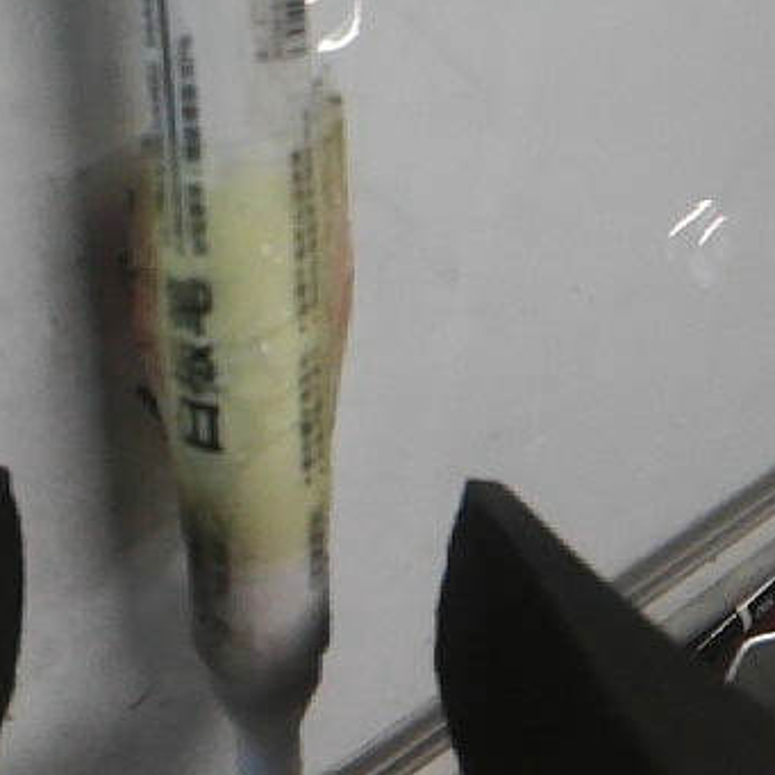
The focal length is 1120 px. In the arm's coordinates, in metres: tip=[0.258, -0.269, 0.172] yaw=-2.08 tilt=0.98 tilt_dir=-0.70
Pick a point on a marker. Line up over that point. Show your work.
Marker: pixel (244, 307)
Spot straight below the gripper: (229, 557)
Gap right in the image ~ -0.007 m
Gap up in the image ~ 0.013 m
Image right, in the arm's axes = (cos(yaw), sin(yaw)) = (cos(-2.08), sin(-2.08)) = (-0.487, -0.873)
Image up, in the arm's axes = (-sin(yaw), cos(yaw)) = (0.873, -0.487)
Move = gap right * image right + gap up * image up = -0.007 * (-0.487, -0.873) + 0.013 * (0.873, -0.487) = (0.015, 0.000) m
Target = tip + move = (0.258, -0.269) + (0.015, 0.000) = (0.273, -0.269) m
Distance to move = sqrt(0.015**2 + 0.000**2) = 0.015 m
Lined up before the move (within 0.02 m)? 0.015 < 0.02, so yes
